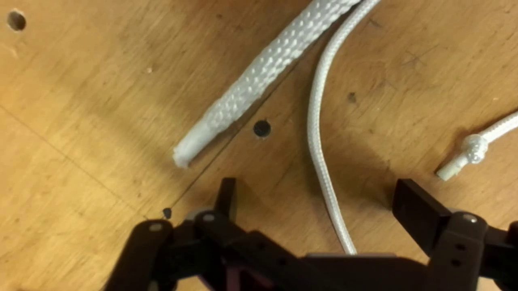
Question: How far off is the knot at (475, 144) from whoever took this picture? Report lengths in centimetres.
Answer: 14.9 centimetres or so.

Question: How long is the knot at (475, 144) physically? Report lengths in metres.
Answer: 0.015 metres or so.

